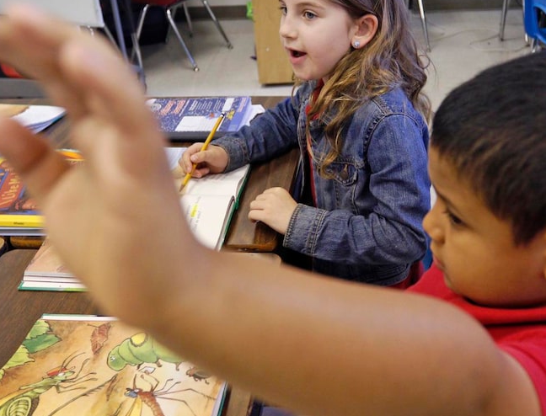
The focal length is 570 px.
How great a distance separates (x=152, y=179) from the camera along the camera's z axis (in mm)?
261

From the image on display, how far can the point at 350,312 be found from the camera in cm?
29

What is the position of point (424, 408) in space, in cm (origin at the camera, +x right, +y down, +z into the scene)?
(8, 10, 30)

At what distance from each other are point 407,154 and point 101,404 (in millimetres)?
670

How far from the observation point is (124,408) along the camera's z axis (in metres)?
0.71

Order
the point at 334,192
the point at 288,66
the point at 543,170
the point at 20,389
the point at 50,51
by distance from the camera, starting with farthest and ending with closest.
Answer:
the point at 288,66 → the point at 334,192 → the point at 20,389 → the point at 543,170 → the point at 50,51

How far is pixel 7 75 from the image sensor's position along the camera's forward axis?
3.04 metres

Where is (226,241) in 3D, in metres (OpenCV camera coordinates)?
(-0.08, 0.06, 1.03)

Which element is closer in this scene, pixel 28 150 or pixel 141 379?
pixel 28 150

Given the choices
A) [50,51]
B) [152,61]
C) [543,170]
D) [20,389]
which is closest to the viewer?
[50,51]

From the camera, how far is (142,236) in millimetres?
262

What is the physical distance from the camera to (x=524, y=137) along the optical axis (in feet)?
1.48

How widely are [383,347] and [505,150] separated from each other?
245 mm

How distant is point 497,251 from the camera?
0.50m

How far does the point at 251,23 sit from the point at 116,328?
15.3 ft

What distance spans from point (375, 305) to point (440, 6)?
17.2ft

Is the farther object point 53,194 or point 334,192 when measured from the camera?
point 334,192

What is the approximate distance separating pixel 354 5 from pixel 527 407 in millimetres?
952

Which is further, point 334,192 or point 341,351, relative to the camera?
point 334,192

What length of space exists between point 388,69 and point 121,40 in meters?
2.06

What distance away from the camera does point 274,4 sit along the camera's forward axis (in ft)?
11.1

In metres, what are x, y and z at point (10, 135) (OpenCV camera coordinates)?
(-0.15, -0.04, 0.32)

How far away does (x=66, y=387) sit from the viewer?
751mm
